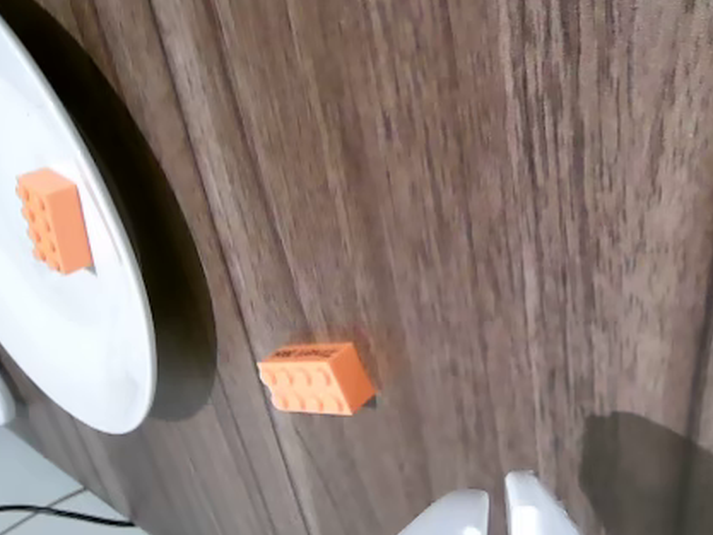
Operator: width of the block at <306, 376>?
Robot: 1.9cm
